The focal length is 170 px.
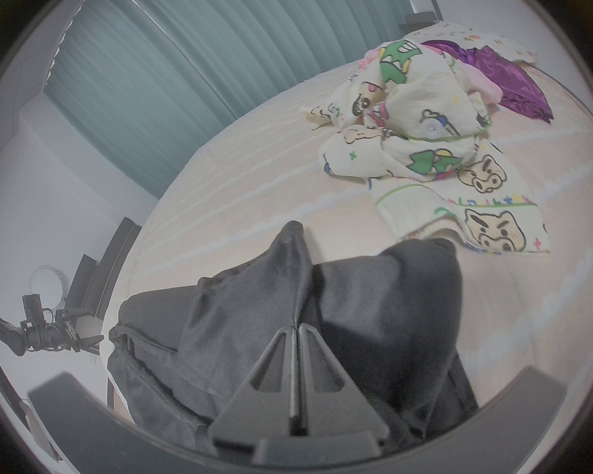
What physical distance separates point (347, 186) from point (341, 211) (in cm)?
3.3

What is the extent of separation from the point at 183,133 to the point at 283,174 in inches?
68.61

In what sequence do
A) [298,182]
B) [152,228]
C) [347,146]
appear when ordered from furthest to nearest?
1. [152,228]
2. [298,182]
3. [347,146]

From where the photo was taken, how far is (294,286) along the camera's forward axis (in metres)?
0.11

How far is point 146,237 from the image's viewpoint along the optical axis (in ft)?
1.69

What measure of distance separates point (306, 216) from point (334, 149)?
0.236 feet

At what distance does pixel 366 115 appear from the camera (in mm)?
136

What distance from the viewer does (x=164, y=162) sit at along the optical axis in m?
1.49

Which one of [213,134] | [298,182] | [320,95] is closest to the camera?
[298,182]

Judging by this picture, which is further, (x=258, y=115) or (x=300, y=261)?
(x=258, y=115)

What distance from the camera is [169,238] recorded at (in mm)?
340

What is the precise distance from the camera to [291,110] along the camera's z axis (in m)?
0.42

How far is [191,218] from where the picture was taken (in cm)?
32.0

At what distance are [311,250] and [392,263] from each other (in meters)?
0.07

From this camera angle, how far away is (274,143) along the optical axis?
0.32m

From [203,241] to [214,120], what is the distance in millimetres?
1532

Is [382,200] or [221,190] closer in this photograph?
[382,200]

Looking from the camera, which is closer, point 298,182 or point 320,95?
point 298,182

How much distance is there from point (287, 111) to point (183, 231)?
0.45 metres

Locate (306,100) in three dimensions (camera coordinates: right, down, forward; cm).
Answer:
(3.2, -41.4, 42.6)

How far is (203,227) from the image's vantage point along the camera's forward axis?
0.872 ft

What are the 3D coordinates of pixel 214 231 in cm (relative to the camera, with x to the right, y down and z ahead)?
(-12.4, -0.9, 23.8)

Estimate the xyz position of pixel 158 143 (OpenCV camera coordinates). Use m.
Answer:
(-1.437, -0.989, 1.291)
